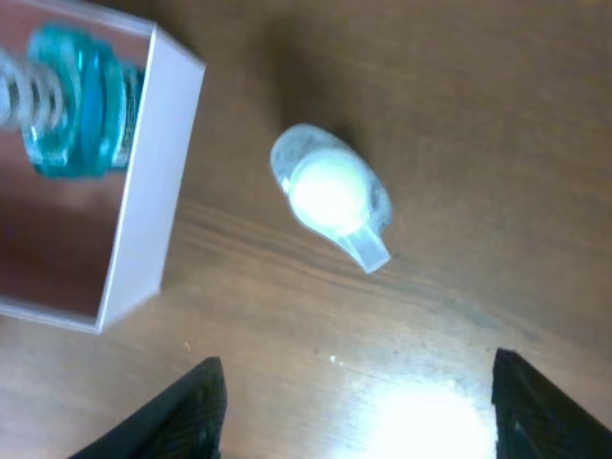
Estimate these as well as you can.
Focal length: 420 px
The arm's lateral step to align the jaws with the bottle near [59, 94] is 5.1 inches left.
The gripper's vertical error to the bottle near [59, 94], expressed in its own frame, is 1.9 inches up.
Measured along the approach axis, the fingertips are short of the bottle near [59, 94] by 4.8 inches.
